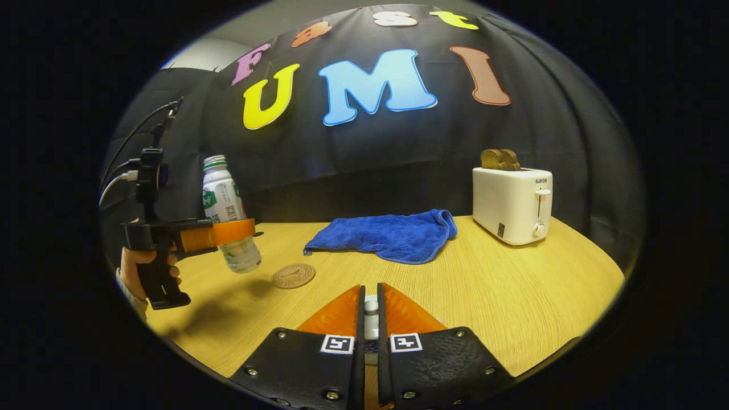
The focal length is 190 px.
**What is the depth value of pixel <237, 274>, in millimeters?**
approximately 324 millimeters

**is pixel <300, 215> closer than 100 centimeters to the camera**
yes

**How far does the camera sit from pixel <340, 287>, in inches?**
approximately 10.6 inches

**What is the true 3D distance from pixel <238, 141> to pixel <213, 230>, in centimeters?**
approximately 73.3 centimeters

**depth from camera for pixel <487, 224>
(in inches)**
approximately 14.4 inches

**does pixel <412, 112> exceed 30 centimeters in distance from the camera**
yes

